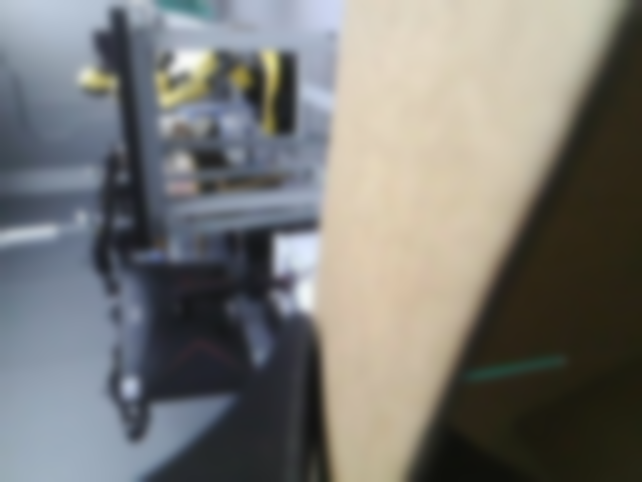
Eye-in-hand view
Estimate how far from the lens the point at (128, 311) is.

Approx. 1.52 metres.

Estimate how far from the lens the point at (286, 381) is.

Approx. 0.08 metres.

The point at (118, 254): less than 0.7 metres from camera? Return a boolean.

False

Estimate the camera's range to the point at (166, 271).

Approx. 1.71 metres.

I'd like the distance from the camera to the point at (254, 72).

Approx. 3.04 metres.

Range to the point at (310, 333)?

Approx. 0.10 metres.

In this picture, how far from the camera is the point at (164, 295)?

Approx. 1.60 metres.

